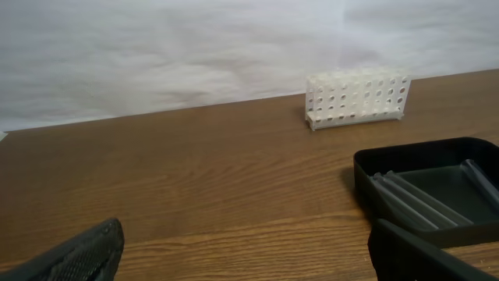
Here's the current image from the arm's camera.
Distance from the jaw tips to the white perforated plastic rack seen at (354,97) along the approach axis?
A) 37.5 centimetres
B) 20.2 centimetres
A)
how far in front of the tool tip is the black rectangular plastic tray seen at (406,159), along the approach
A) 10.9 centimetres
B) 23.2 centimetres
B)
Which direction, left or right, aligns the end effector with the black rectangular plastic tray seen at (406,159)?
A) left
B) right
B)
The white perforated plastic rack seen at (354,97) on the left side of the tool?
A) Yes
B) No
B)
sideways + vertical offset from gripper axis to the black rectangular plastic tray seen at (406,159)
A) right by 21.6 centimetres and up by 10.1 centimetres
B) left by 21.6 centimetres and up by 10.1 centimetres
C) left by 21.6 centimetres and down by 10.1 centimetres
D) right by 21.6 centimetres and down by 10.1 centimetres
D)
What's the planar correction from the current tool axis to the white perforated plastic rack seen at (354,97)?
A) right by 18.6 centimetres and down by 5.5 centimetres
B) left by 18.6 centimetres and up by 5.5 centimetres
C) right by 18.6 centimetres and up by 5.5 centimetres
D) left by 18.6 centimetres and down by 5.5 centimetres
A)
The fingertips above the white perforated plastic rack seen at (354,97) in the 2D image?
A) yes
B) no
B)
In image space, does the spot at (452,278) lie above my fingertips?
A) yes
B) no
B)
